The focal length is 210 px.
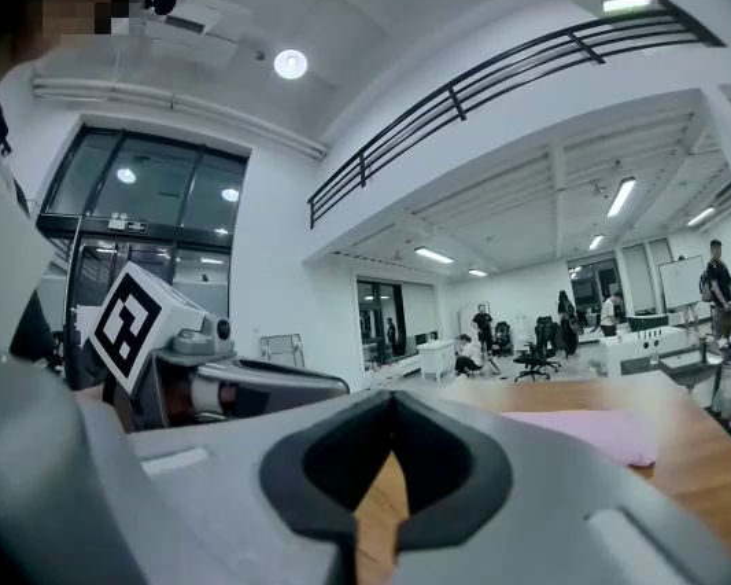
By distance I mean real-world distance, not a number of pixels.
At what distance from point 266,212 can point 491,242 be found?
445.2cm

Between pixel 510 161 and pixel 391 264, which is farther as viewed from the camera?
pixel 391 264

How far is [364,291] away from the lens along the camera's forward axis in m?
5.052

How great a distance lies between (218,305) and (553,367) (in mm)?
6274

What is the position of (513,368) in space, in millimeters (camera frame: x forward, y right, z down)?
(3907, 3386, 1811)

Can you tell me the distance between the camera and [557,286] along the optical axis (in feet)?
14.817

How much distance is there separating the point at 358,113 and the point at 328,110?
734 mm

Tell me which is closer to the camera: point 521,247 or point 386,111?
point 386,111

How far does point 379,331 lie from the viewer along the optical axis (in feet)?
16.842

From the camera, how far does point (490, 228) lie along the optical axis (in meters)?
3.195

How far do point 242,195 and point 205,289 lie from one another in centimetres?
164.0

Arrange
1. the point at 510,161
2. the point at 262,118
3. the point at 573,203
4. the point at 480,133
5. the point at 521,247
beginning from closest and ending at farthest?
the point at 480,133 → the point at 510,161 → the point at 573,203 → the point at 262,118 → the point at 521,247

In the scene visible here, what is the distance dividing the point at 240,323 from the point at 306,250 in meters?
1.601

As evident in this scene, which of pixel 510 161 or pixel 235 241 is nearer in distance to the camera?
pixel 510 161

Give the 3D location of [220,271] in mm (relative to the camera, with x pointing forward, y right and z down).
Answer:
(3094, -2390, -336)

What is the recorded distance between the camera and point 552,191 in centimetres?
187.1

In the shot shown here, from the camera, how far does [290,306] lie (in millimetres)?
3480

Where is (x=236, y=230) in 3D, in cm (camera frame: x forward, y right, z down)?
(307.9, -211.5, -99.4)

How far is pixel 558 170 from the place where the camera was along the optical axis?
135.6 centimetres

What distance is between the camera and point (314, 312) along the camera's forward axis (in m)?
3.767

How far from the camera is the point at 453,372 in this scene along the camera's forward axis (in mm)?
4627

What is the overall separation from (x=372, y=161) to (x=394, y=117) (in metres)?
0.807

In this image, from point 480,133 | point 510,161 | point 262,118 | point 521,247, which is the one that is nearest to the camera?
point 480,133
